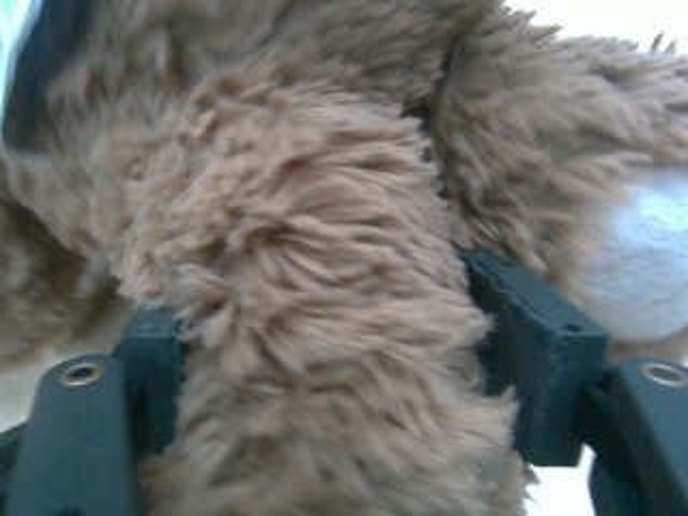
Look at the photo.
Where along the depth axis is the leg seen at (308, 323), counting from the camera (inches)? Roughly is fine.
3in
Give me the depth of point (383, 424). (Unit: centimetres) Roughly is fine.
7cm
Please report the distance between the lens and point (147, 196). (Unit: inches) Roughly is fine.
3in
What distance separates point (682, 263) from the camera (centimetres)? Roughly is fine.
10cm
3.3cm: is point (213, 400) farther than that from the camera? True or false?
True
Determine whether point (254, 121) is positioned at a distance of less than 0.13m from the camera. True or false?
True
